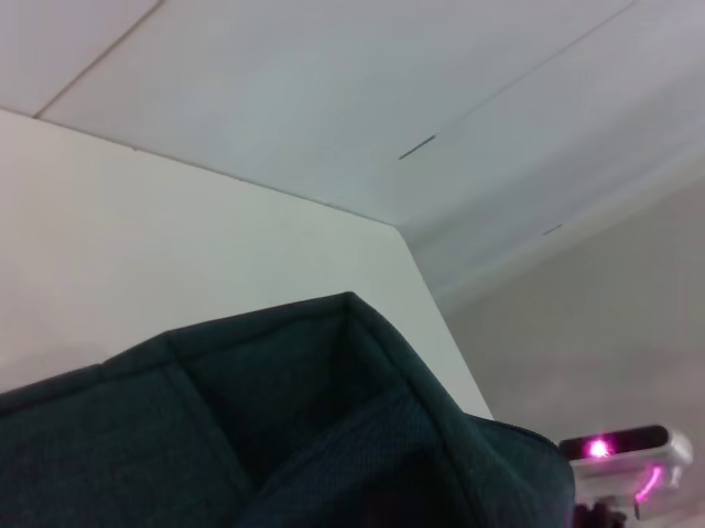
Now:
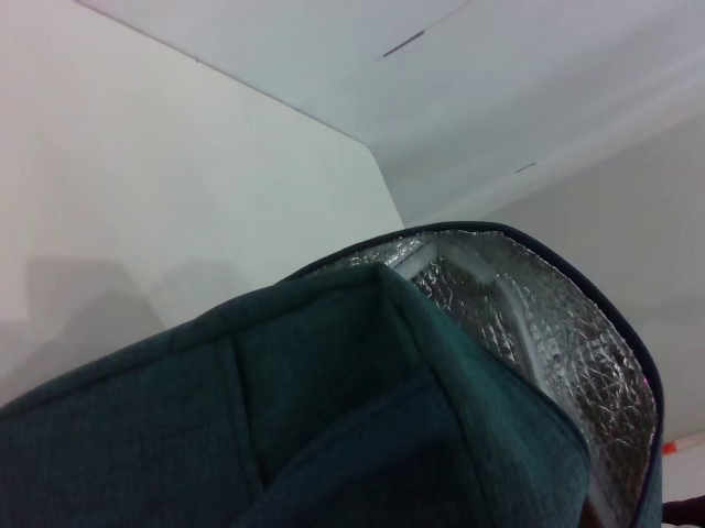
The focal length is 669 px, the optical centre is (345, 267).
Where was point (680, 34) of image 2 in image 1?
[681, 109]
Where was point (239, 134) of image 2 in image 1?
[278, 237]
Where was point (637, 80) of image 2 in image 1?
[647, 149]
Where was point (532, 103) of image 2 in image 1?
[547, 178]
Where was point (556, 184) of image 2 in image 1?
[584, 242]
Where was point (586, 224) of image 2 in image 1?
[616, 280]
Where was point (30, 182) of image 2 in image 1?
[115, 310]
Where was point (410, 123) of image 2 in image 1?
[432, 205]
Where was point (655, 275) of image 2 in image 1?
[689, 327]
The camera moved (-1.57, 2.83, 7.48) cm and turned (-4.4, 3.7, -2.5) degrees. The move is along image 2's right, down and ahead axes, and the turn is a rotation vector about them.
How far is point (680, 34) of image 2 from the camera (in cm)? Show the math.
Same point in image 1: (681, 109)
Lens distortion: small
Without the rotation = (681, 109) rotated by (4.4, -3.7, 2.5) degrees = (642, 73)
Parallax in y = 73 - 34 = 39 px
Pixels from centre = 73 - 267 = -194 px
Depth = (focal length * move down - pixels from centre * move ahead) / parallax = (669 * 2.83 - (-194) * 7.48) / 39 = (1893.27 - (-1451.12)) / 39 = 3344.39 / 39 = 85.8 cm
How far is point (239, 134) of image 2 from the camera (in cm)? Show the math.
Same point in image 1: (278, 237)
Lens distortion: small
Without the rotation = (278, 237) rotated by (4.4, -3.7, 2.5) degrees = (236, 181)
Parallax in y = 181 - 134 = 47 px
Pixels from centre = 181 - 267 = -86 px
Depth = (focal length * move down - pixels from centre * move ahead) / parallax = (669 * 2.83 - (-86) * 7.48) / 47 = (1893.27 - (-643.28)) / 47 = 2536.55 / 47 = 54.0 cm
